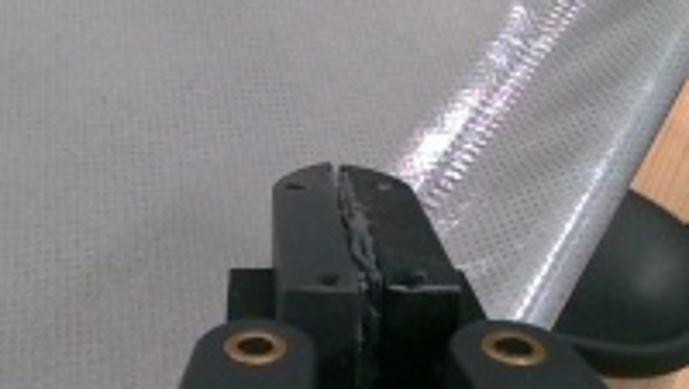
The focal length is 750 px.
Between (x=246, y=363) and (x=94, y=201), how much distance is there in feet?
0.268

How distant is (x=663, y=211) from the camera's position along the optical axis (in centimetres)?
33.4

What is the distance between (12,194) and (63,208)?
1.1cm

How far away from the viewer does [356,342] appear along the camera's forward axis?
82 mm

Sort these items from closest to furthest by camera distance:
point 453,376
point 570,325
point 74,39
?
point 453,376
point 74,39
point 570,325

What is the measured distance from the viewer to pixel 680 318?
12.25 inches

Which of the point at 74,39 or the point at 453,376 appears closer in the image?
the point at 453,376

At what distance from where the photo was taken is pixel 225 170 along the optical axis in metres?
0.154

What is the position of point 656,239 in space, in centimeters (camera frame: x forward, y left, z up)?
(32.4, -12.7, -1.9)

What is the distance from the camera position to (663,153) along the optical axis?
15.82 inches

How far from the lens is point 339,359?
81 millimetres

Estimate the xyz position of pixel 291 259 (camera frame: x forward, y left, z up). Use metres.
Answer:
(0.087, 0.006, -0.008)

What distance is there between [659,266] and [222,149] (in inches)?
8.86

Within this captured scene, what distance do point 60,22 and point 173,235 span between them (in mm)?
58

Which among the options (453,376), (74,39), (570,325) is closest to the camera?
(453,376)

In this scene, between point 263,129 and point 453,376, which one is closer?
point 453,376

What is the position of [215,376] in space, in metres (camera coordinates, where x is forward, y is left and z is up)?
(0.070, 0.012, -0.017)

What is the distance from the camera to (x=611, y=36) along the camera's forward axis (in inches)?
5.91

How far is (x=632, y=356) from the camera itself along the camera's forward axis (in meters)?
0.308

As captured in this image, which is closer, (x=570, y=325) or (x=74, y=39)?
(x=74, y=39)

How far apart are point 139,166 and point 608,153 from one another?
8.8cm

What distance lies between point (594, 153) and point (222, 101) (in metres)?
0.076

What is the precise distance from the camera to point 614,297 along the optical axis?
313 millimetres
